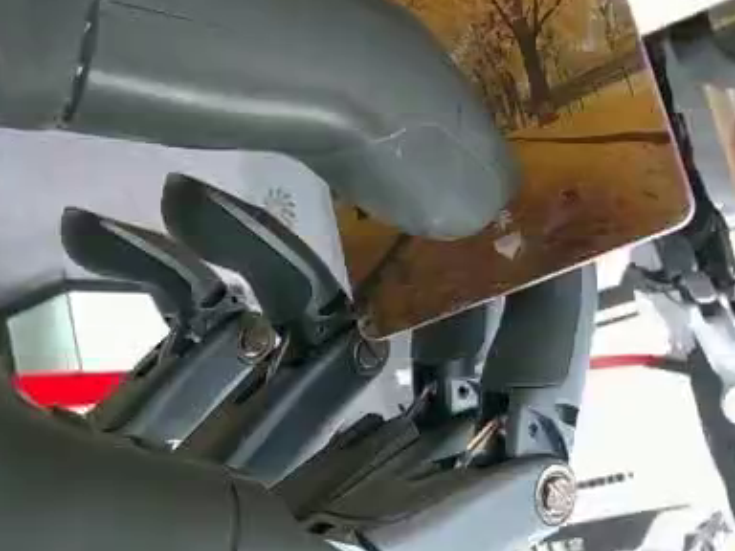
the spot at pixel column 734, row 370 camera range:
1.75 metres
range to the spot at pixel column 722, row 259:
1.93 metres
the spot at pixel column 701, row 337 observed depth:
1.80 metres
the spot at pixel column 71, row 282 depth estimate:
3.60 metres
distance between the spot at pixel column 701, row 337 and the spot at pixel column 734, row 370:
0.10 metres
